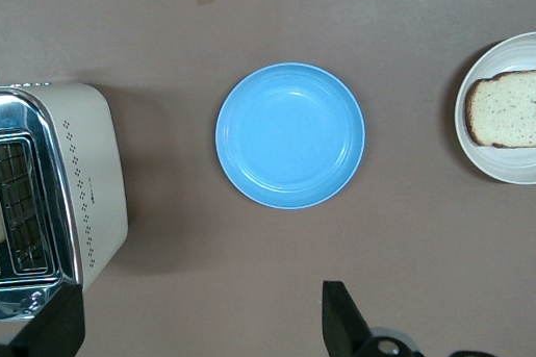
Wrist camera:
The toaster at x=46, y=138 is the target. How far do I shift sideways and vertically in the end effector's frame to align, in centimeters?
The sideways and vertical offset from the gripper's axis to the toaster at x=46, y=138 is 17.3 centimeters left and 4.0 centimeters up.
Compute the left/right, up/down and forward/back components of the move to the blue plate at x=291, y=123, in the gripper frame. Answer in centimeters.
It's 9.3 centimeters right, 4.8 centimeters up and 39.5 centimeters forward in the gripper's frame.
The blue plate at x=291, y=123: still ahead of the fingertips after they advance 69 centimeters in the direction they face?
No.
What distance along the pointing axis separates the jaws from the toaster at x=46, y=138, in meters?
Approx. 0.236 meters.
